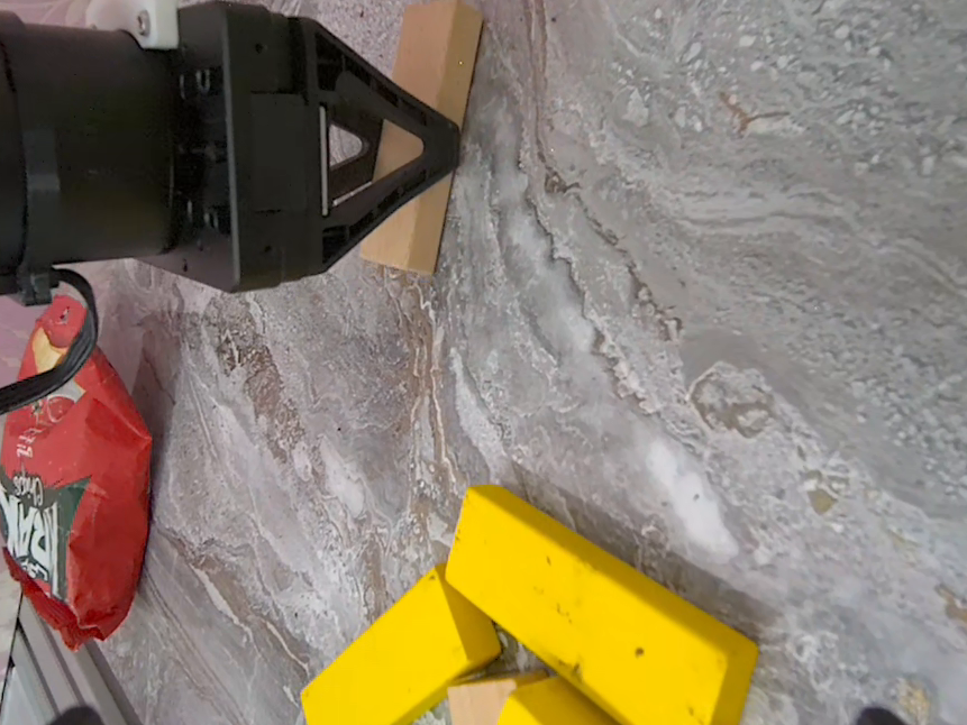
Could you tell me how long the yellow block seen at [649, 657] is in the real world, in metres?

0.090 metres

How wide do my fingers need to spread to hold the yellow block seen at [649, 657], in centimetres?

3.3 centimetres

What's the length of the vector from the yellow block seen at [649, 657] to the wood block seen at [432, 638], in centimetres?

7.8 centimetres

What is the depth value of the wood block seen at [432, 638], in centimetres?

23.5 centimetres

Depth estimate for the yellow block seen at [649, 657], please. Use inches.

7.1 inches

